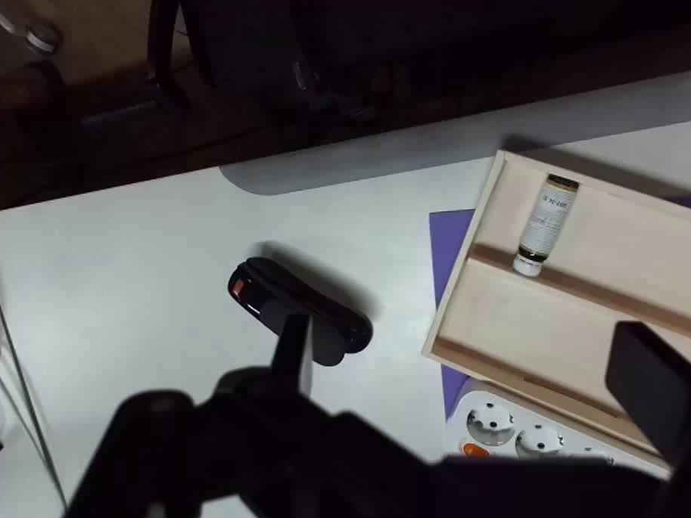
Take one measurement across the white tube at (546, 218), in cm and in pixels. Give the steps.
True size: about 7.6 cm
Edges: (522, 274), (565, 177)
Size in the image = sqrt((565 - 522)^2 + (274 - 177)^2) = 106 px
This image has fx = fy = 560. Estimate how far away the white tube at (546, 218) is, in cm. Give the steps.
Depth = focal length * true size / size in the image = 560 * 7.6 / 106 = 40.2 cm
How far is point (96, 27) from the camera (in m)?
1.361
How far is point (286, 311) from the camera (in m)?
0.448
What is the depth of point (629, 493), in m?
0.089
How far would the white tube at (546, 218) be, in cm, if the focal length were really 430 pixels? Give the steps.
Depth = focal length * true size / size in the image = 430 * 7.6 / 106 = 30.8 cm
